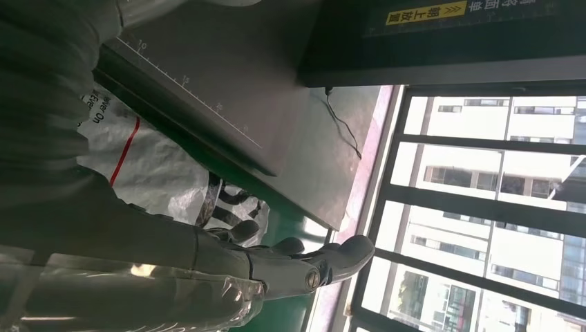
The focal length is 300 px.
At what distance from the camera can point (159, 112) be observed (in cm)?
31.2

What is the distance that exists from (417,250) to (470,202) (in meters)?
0.676

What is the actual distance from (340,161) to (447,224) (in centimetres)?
265.0

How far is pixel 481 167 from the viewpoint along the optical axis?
2.912 metres

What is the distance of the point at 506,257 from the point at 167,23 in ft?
10.365

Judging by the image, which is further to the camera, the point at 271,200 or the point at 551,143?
the point at 551,143

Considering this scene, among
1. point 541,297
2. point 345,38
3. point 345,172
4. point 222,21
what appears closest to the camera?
point 222,21

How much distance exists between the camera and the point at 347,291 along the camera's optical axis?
280.9cm

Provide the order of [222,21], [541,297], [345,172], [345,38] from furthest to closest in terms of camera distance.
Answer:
[541,297] > [345,172] > [345,38] > [222,21]

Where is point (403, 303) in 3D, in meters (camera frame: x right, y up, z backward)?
(1.053, -1.254, -2.784)

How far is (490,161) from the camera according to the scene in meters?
2.896

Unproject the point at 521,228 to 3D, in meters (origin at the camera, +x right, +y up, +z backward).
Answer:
(2.015, -0.514, -2.586)

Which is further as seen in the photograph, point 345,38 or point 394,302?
point 394,302

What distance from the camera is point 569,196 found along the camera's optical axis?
8.285 feet

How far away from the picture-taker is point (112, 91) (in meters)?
0.287

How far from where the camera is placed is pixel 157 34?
0.262 m

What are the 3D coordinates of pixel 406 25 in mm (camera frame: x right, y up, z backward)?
(146, 185, -377)

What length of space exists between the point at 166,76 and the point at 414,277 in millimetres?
3065

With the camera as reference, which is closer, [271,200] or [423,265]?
[271,200]

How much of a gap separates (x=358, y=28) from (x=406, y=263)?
2.892 meters

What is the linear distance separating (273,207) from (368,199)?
2.679 metres

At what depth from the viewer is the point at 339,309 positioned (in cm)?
274.5

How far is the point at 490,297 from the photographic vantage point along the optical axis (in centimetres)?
251.2
